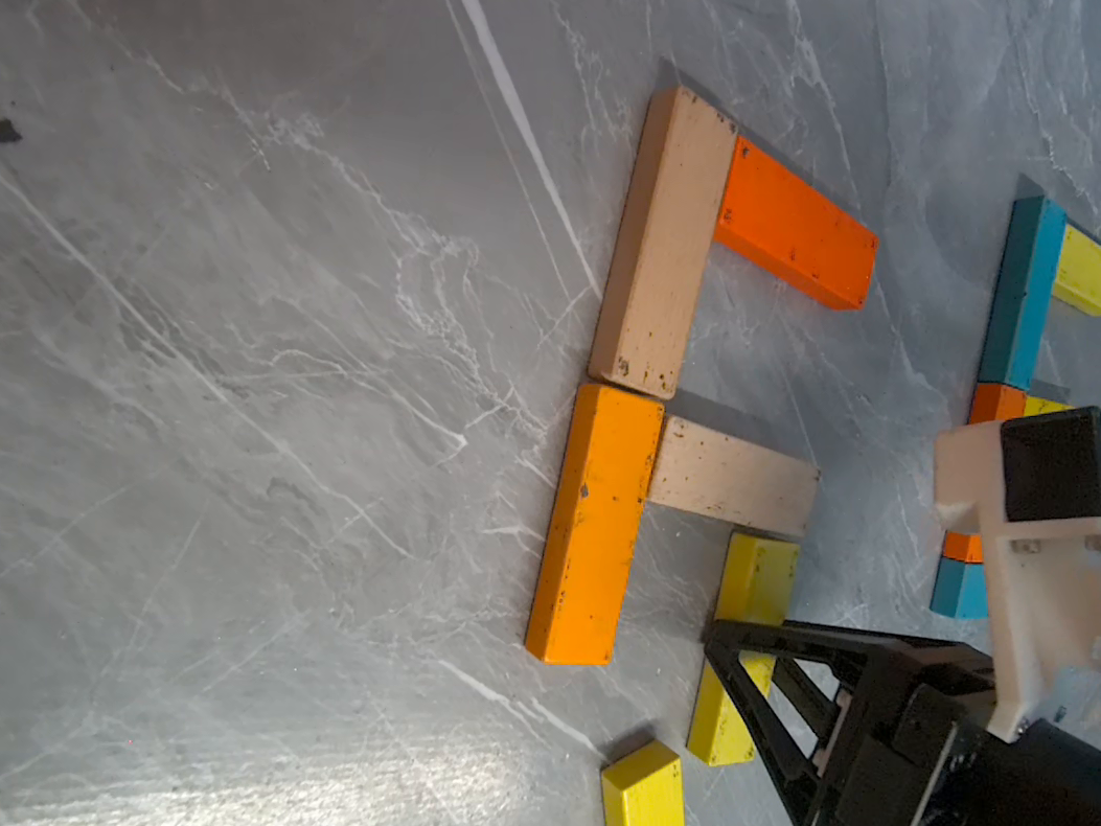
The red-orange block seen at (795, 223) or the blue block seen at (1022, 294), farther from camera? blue block
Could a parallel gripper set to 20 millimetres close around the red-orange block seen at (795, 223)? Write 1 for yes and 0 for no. 0
